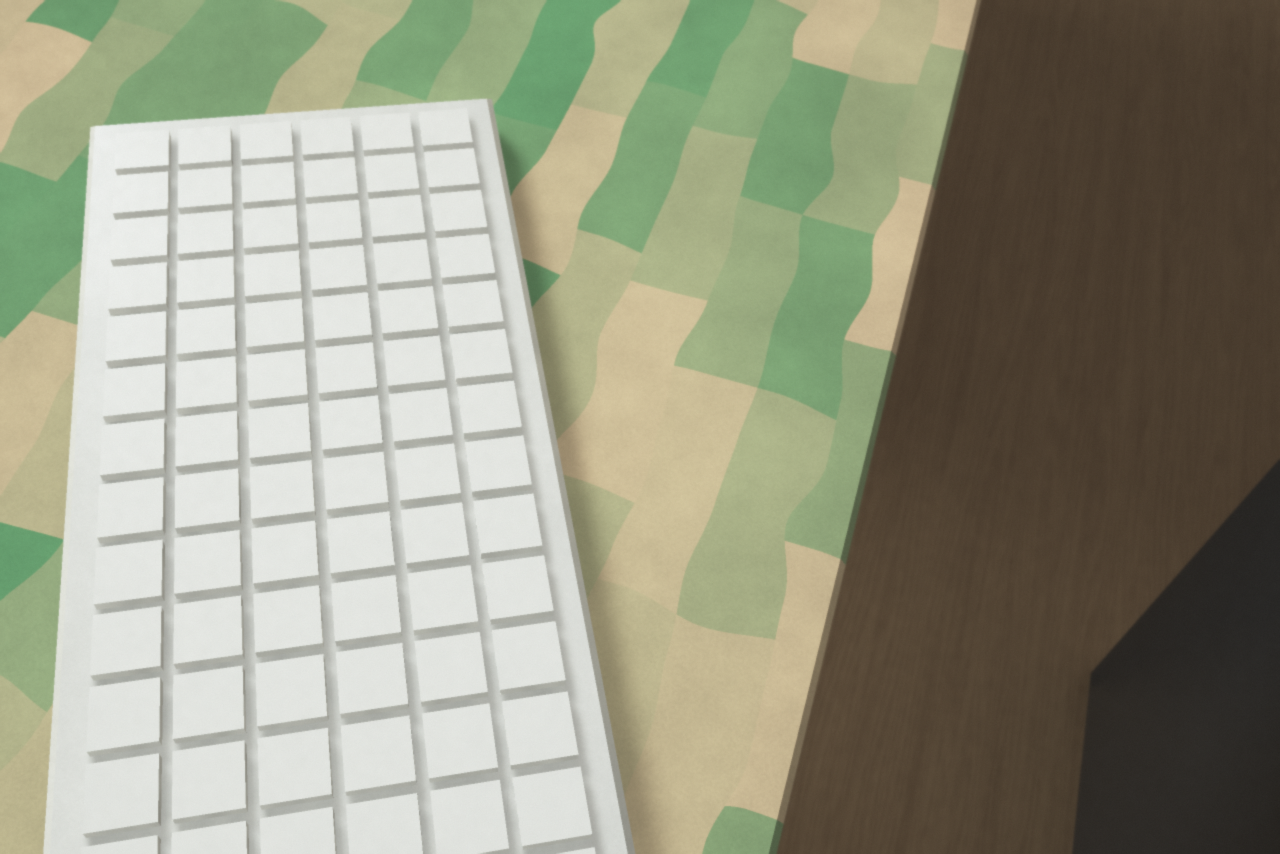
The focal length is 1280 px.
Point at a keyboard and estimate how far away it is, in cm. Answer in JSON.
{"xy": [318, 506], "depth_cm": 33.8}
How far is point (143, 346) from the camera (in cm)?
36.0
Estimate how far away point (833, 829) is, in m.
1.043
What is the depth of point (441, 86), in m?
0.456
